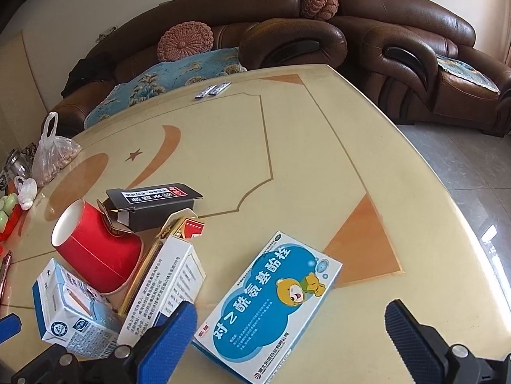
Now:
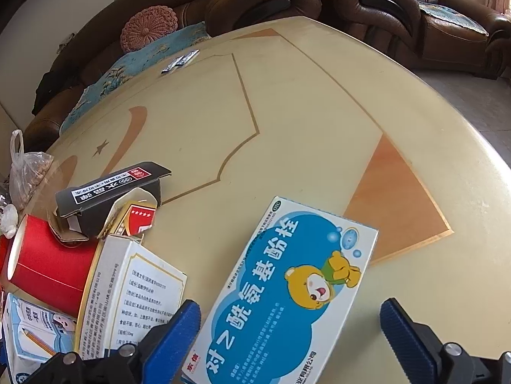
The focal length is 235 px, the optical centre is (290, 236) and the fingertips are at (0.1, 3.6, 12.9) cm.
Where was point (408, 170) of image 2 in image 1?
[379, 225]
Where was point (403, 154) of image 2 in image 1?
[378, 212]
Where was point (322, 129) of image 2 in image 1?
[320, 184]
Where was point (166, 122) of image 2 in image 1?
[197, 150]
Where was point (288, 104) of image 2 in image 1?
[299, 157]
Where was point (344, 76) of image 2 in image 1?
[348, 138]
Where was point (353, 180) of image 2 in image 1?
[335, 227]
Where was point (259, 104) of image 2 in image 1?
[276, 152]
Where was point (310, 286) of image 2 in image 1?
[291, 291]
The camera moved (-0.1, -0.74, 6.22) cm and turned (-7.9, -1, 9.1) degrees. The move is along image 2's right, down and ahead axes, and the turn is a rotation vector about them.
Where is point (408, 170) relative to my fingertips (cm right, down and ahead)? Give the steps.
Match in image 1: (379, 225)
Lens distortion: too large to triangulate
Estimated depth ≈ 15.1 cm
Right of the camera ≈ 8.7 cm
Down from the camera ≈ -4.8 cm
From the fingertips = (right, down, depth) - fingertips = (8.7, -4.8, 15.1) - (0.1, 3.6, 12.9) = (8.6, -8.4, 2.2) cm
Is that point where the fingertips would close? no
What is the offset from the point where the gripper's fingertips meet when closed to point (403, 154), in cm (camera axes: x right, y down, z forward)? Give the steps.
Match in image 1: (378, 212)
Lens distortion: too large to triangulate
Estimated depth ≈ 15.8 cm
Right of the camera ≈ 8.8 cm
Down from the camera ≈ -6.3 cm
From the fingertips = (right, down, depth) - fingertips = (8.8, -6.3, 15.8) - (0.1, 3.6, 12.9) = (8.7, -9.9, 2.9) cm
Is that point where the fingertips would close? no
